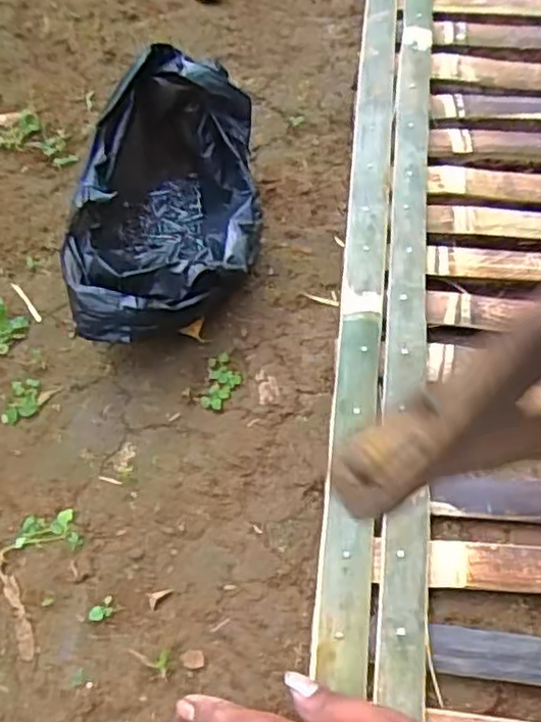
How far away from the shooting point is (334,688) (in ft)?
1.291

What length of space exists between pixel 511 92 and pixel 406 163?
0.151m

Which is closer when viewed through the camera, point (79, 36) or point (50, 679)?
point (50, 679)

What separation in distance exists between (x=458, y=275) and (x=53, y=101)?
1.464ft

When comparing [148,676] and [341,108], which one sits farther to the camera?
[341,108]

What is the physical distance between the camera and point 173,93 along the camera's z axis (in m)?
0.510

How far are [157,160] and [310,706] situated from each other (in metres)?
0.445

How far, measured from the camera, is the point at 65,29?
0.748 meters

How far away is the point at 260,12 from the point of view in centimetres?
74.2

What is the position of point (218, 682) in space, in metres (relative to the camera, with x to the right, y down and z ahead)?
(-0.032, 0.200, 0.419)

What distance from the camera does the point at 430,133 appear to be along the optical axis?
0.587 meters

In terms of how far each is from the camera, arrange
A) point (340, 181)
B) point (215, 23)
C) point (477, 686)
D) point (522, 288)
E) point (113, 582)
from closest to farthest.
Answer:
point (477, 686) → point (113, 582) → point (522, 288) → point (340, 181) → point (215, 23)

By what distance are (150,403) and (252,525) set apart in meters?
0.121

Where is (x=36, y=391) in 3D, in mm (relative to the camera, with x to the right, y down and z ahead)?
(-179, 23, 518)

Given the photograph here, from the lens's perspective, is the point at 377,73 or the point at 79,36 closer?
the point at 377,73

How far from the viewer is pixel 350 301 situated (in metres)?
0.506

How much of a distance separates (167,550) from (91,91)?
478 millimetres

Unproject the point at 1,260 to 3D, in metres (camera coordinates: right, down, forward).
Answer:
(-0.232, -0.086, 0.587)

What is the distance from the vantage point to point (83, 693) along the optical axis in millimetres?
417

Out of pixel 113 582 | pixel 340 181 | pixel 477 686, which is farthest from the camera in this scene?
pixel 340 181

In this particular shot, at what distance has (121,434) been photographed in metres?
0.497

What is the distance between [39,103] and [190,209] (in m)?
0.238

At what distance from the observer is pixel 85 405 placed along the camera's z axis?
51.1 cm
